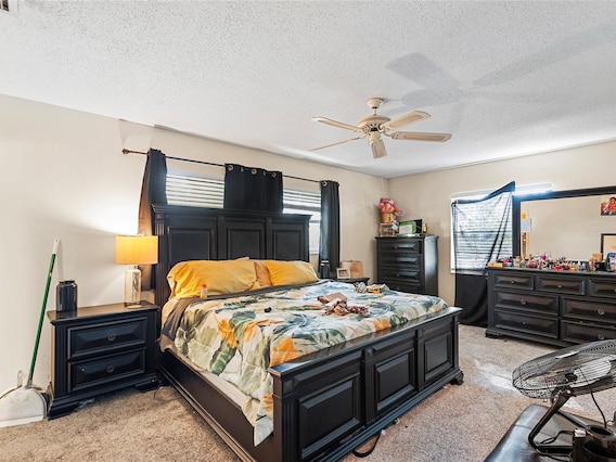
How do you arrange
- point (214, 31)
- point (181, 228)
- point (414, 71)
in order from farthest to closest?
point (181, 228) → point (414, 71) → point (214, 31)

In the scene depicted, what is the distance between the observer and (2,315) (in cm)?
281

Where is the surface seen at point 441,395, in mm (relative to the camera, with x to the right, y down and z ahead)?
(1120, 1369, 2759)

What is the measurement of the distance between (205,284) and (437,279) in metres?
3.96

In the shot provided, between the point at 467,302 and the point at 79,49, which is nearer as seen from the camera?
the point at 79,49

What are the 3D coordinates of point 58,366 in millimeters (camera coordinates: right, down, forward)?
(-1884, 1019, 2615)

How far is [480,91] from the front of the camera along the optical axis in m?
2.65

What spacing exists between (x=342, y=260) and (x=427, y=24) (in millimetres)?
3930

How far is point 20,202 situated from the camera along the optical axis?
290 cm

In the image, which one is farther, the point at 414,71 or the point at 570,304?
the point at 570,304

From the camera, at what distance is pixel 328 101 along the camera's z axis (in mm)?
2854

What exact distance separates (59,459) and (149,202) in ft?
7.09

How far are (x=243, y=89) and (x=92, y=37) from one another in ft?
3.26

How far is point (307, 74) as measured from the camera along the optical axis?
241cm

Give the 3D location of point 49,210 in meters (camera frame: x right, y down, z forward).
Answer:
(-2.25, -0.18, 3.02)

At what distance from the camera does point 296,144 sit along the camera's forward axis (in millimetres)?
4157

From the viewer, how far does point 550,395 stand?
123 centimetres

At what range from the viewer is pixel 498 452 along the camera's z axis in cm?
118

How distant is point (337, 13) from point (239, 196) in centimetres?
265

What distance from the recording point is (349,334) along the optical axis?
2169 millimetres

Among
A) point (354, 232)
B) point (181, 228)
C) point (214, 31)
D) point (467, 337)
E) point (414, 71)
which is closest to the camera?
point (214, 31)

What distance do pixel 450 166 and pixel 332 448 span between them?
15.1ft

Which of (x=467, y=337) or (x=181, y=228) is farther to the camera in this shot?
(x=467, y=337)
